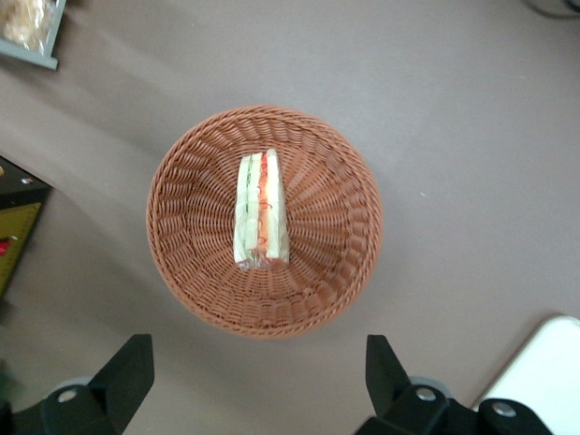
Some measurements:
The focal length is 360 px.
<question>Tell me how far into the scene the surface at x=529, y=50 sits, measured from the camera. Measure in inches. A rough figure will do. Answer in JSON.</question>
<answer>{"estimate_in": 17}</answer>
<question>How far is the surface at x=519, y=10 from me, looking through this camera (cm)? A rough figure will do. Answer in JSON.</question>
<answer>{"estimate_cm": 43}</answer>
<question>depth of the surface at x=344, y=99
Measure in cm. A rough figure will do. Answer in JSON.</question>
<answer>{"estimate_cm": 47}</answer>
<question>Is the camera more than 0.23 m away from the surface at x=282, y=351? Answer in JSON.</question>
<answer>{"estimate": true}</answer>
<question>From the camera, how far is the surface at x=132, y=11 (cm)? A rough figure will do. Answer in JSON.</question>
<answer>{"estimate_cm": 46}</answer>
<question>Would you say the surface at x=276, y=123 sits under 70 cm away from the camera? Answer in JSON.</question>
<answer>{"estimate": true}</answer>
